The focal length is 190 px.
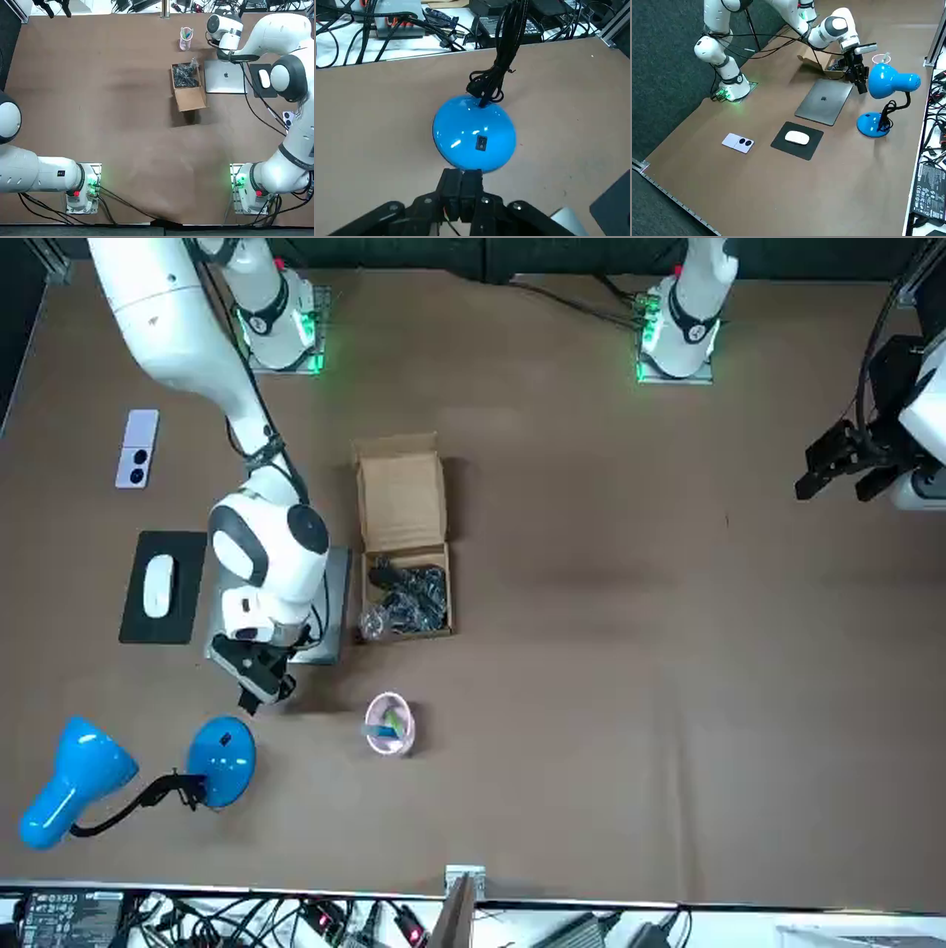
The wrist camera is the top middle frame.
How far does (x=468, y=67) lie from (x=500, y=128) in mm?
151

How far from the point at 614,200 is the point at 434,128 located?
0.331m

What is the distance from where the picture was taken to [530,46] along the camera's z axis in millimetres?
508

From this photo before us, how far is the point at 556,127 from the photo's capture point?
37.8 cm

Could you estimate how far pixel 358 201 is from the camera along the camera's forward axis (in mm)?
220

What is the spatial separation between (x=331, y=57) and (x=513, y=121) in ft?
1.090

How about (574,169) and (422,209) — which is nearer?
(422,209)

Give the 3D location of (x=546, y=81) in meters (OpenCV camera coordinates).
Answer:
(0.170, -0.090, 0.448)

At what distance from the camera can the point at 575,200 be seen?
30.5cm

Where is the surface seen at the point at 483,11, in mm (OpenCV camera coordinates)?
(22, -278, 484)

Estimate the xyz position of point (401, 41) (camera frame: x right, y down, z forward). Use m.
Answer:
(-0.148, -0.160, 0.386)

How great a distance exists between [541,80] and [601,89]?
19.1cm

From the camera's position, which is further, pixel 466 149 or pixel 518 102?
pixel 518 102

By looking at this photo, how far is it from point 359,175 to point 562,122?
14.48 inches

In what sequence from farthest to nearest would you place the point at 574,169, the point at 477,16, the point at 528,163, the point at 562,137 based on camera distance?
the point at 477,16, the point at 562,137, the point at 574,169, the point at 528,163

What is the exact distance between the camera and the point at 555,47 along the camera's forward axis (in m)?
0.549

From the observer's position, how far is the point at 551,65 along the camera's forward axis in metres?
0.490

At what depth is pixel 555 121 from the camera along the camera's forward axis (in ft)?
1.266

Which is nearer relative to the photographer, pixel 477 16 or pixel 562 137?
pixel 562 137

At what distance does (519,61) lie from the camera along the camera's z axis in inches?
18.06

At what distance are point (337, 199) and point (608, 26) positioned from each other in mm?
895

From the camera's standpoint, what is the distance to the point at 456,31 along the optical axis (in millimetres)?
430

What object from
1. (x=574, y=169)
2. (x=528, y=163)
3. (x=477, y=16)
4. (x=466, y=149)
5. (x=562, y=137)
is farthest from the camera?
(x=477, y=16)
